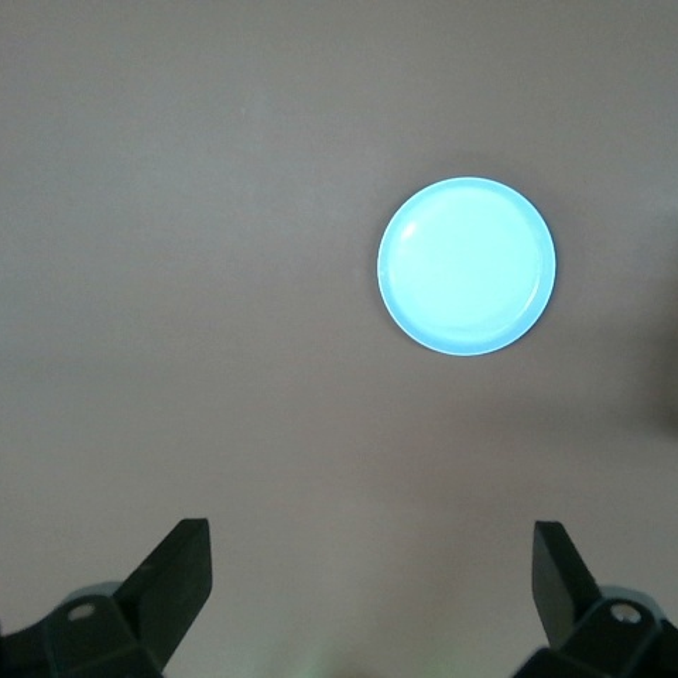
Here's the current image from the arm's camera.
the blue plate near (465, 269) span across = 18.7 cm
